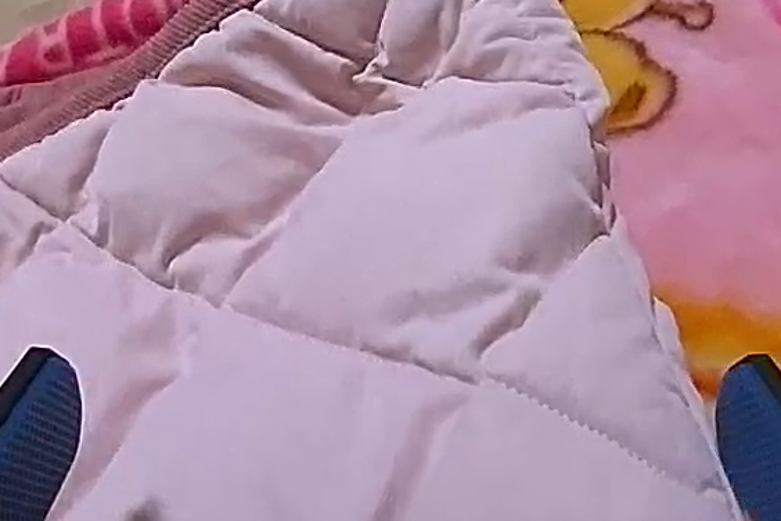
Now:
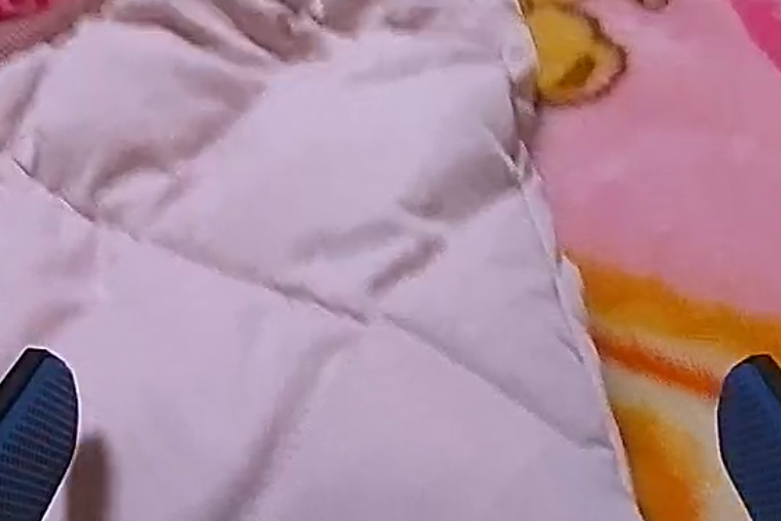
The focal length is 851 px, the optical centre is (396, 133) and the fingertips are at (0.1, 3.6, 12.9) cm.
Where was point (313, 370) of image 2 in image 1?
[423, 436]
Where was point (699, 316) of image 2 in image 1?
[777, 340]
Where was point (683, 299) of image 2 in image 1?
[758, 325]
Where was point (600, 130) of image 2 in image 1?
[656, 158]
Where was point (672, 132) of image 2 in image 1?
[729, 154]
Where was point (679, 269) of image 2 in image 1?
[750, 294]
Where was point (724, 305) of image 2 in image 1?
out of view
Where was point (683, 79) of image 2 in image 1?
[734, 100]
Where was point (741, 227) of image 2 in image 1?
out of view
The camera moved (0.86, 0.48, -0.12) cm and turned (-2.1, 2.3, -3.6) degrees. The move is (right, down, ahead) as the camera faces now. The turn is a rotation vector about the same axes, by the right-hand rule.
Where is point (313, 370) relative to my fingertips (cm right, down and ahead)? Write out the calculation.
In image 1: (423, 436)
Lens distortion: small
Without the rotation = (423, 436) rotated by (2.1, -2.3, 3.6) degrees = (371, 401)
Shift in x = 371 - 313 = 58 px
Pixels from centre = 371 - 396 = -25 px
Depth = (focal length * move right - pixels from centre * move ahead) / shift = (851 * 0.86 - (-25) * (-0.12)) / 58 = (731.86 - 3) / 58 = 728.86 / 58 = 12.6 cm
Right of the camera = (x - centre x) * depth / focal length = (313 - 396) * 12.6 / 851 = -1.2 cm
Down from the camera = (y - centre y) * depth / focal length = (370 - 133) * 12.6 / 851 = 3.5 cm
Offset = (right, down, depth) - fingertips = (-1.2, 3.5, 12.6) - (0.1, 3.6, 12.9) = (-1.3, -0.1, -0.3) cm
Between the fingers? yes
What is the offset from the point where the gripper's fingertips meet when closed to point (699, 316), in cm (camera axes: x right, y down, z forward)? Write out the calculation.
In image 1: (777, 340)
Lens distortion: too large to triangulate
Depth: about 24.0 cm
Right of the camera: about 9.1 cm
Down from the camera: about 5.5 cm
Offset = (right, down, depth) - fingertips = (9.1, 5.5, 24.0) - (0.1, 3.6, 12.9) = (9.0, 1.9, 11.1) cm
Between the fingers? no
